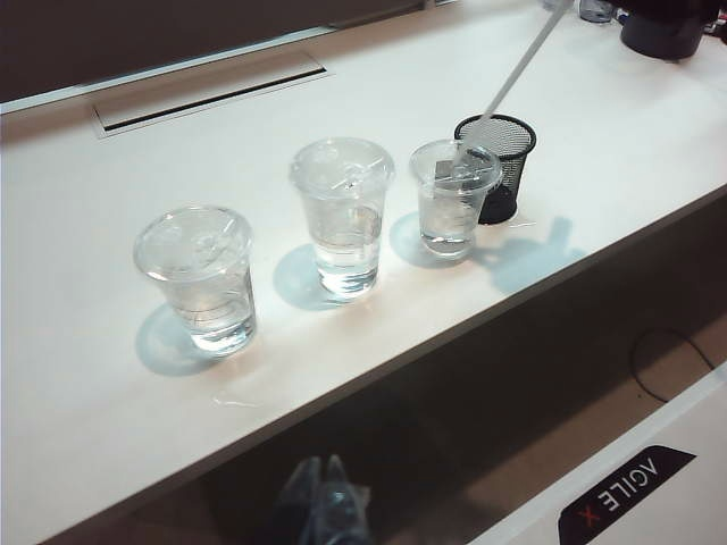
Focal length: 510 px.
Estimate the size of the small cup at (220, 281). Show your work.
Real span ≈ 13.6 cm
Edges: (169, 213), (255, 328)
Span in the image = √((255 - 169)² + (328 - 213)²) = 144 px
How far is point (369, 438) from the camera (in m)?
1.200
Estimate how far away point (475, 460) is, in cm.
116.5
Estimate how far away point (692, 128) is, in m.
0.777
